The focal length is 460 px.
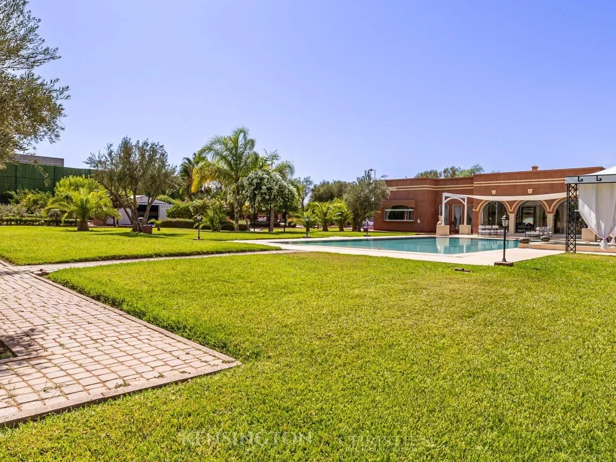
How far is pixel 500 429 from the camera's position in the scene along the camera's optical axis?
2.99 meters

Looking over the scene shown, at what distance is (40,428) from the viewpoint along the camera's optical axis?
9.63 feet

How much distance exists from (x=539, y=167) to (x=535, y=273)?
916 inches

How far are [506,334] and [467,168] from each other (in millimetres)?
73423

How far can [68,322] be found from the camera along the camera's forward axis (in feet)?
18.9

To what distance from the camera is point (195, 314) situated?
597 centimetres

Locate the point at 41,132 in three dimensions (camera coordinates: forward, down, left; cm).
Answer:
(852, -185, 501)

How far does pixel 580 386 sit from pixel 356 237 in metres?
23.2

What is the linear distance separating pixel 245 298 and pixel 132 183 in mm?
19820

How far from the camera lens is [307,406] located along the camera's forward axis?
10.7 feet

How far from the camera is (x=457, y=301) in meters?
7.10

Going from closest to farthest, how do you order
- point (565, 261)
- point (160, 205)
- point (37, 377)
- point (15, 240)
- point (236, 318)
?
point (37, 377), point (236, 318), point (565, 261), point (15, 240), point (160, 205)

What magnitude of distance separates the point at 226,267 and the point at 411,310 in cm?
514

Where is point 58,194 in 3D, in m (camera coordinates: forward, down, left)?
(28.51, -2.28, 15.59)

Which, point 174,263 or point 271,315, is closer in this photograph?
point 271,315

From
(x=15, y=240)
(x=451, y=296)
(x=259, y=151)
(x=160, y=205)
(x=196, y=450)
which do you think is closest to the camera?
(x=196, y=450)

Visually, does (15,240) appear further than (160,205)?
No

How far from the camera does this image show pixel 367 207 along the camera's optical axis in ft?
113

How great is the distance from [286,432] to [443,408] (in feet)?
3.80

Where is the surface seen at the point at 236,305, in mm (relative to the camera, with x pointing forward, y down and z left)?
(6545, 1058, 1010)

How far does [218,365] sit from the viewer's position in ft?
13.8

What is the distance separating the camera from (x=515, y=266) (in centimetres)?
1155

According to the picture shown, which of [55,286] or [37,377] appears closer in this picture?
[37,377]
